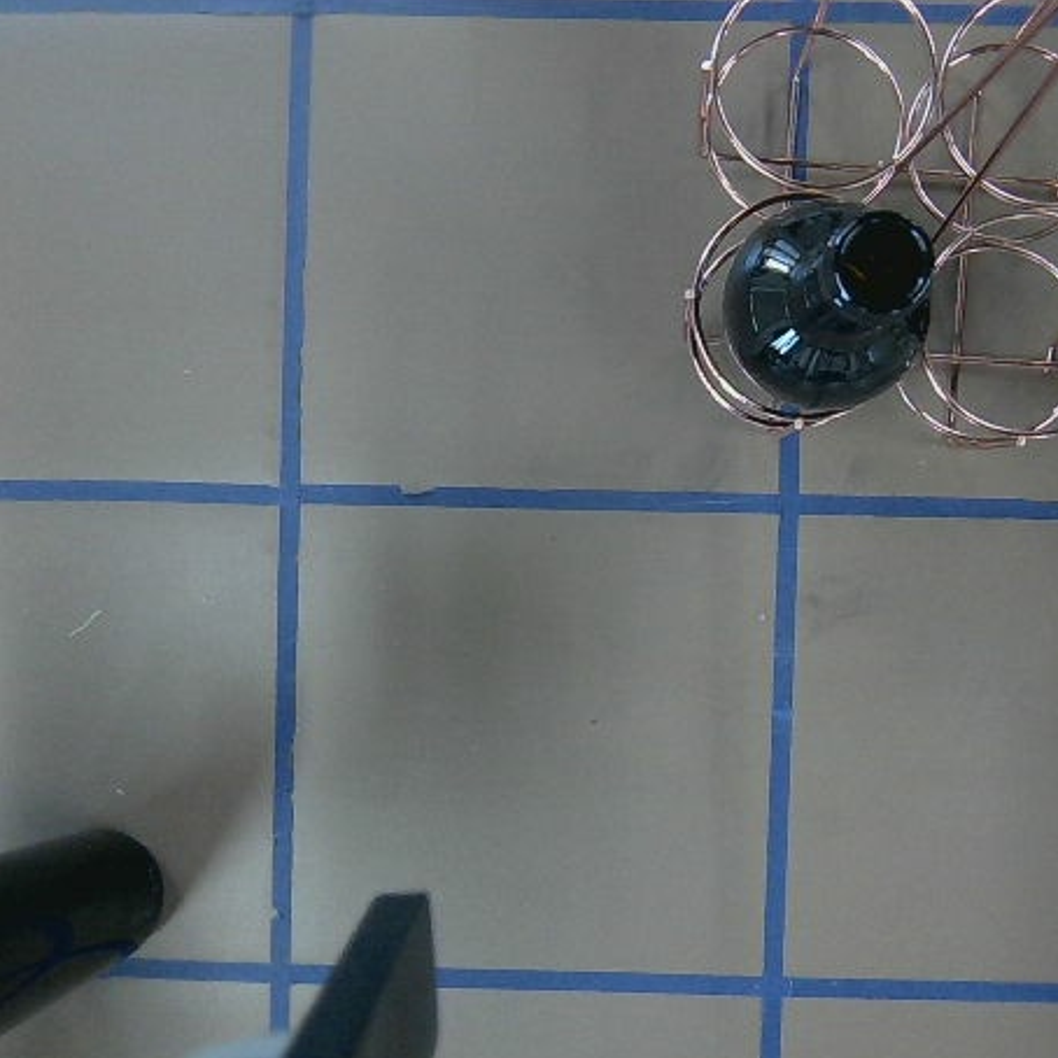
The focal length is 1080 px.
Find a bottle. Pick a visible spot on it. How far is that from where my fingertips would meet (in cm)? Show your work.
Where the fingertips would meet: pixel (755, 913), depth ~ 16.0 cm
Bottle: pixel (833, 280), depth ~ 27.3 cm
Forward = object depth - fingertip depth = 27.3 - 16.0 = 11.3 cm
Right of the fingertips ~ 2.7 cm
Down from the fingertips ~ -11.8 cm
Straight-line distance = sqrt(forward**2 + right**2 + down**2) = sqrt(11.3**2 + 2.7**2 + (-11.8)**2) = 16.6 cm
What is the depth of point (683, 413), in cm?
52.8
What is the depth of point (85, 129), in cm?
52.6
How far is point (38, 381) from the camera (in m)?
0.53
